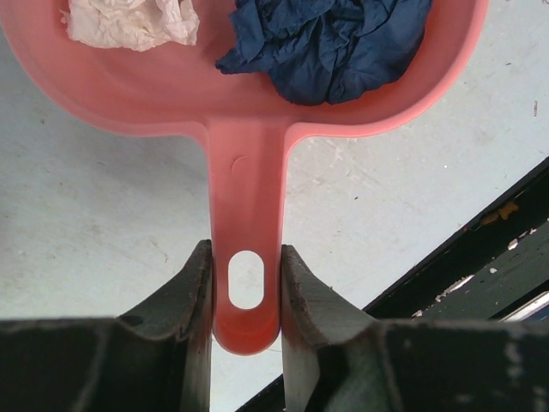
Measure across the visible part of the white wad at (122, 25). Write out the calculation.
Actual span ≈ 4.2 cm
Edges: (68, 25), (198, 25)
Span in pixels = 198 − 68 = 130 px
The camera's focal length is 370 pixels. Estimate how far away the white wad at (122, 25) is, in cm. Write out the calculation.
Distance from the camera = focal length × actual span / span in pixels = 370 × 4.2 / 130 = 12.0 cm
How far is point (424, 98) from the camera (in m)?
0.114
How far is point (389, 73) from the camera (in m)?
0.125
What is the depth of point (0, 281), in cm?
19.3
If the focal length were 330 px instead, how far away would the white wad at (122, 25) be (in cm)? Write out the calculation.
Distance from the camera = focal length × actual span / span in pixels = 330 × 4.2 / 130 = 10.7 cm
